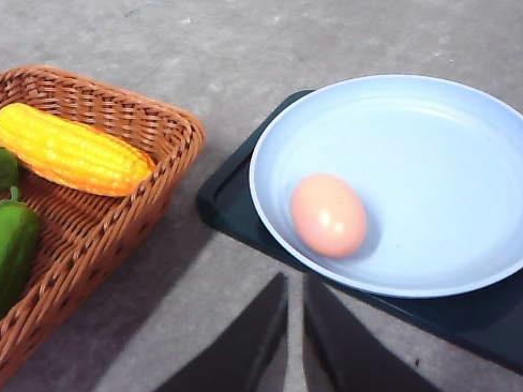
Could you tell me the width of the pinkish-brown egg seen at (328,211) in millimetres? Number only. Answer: 53
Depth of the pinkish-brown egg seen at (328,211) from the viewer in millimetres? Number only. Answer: 284
